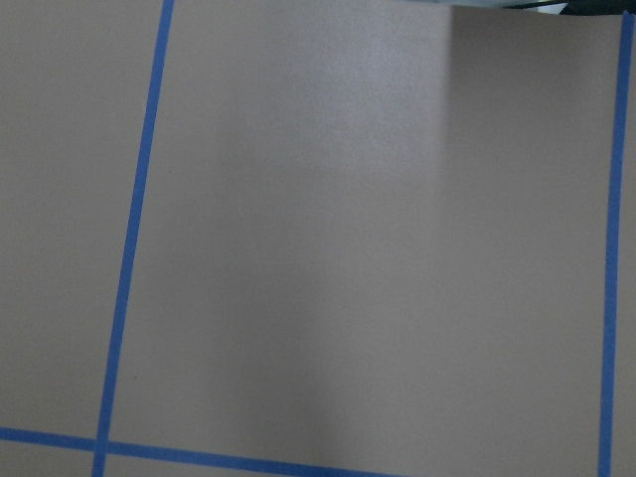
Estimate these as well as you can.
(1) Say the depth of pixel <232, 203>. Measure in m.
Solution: 0.387
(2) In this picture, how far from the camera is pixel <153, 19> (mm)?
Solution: 411
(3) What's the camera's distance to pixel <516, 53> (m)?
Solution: 0.395
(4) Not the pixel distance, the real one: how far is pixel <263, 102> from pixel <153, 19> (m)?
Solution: 0.129
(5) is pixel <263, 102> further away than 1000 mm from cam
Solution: No
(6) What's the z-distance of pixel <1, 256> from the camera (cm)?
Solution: 38.8
